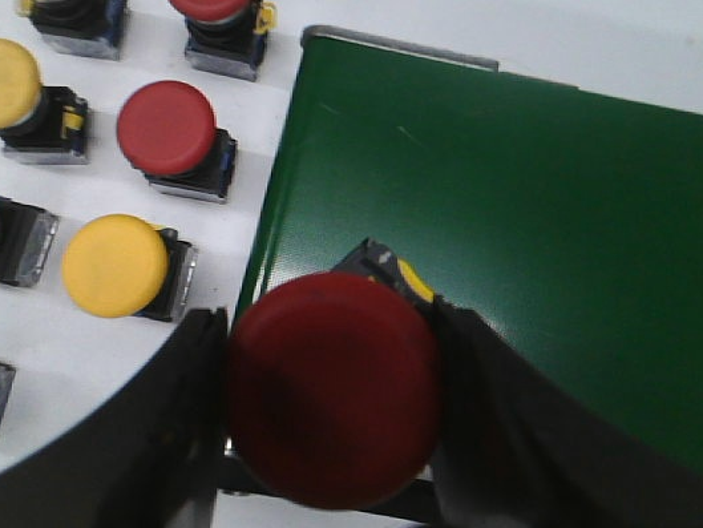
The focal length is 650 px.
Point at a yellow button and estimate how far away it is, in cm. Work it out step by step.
Pixel: (114, 260)
Opposite edges: (77, 303), (151, 229)
Apparent size = sqrt((151 - 77)**2 + (303 - 229)**2) = 105 px
Real size ~ 3.7 cm
Distance from the camera = focal length * real size / apparent size = 650 * 3.7 / 105 = 22.9 cm
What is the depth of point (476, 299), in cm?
24.3
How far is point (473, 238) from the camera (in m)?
0.248
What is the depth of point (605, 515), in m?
0.060
